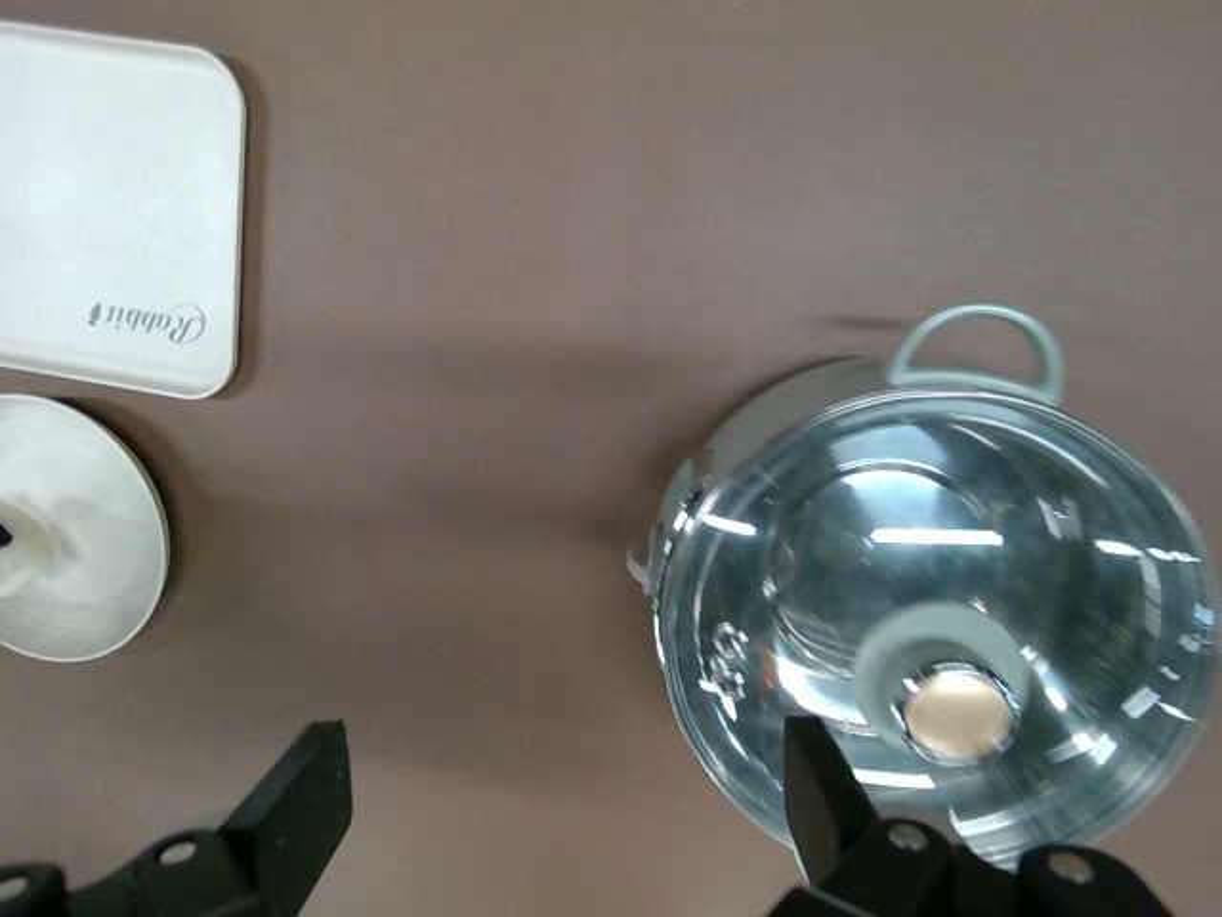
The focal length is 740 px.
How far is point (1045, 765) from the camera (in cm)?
37.1
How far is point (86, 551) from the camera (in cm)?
54.4
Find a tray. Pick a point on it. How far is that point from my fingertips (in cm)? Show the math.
Where the fingertips would meet: at (566, 730), depth ~ 16.4 cm
Tray: at (121, 128), depth ~ 47.4 cm
Ahead = object depth - fingertip depth = 47.4 - 16.4 = 31.0 cm
Right of the fingertips ~ -31.0 cm
Down from the fingertips ~ -27.5 cm
Distance = sqrt(ahead**2 + right**2 + down**2) = sqrt(31.0**2 + (-31.0)**2 + (-27.5)**2) = 51.8 cm
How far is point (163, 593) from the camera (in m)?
0.546
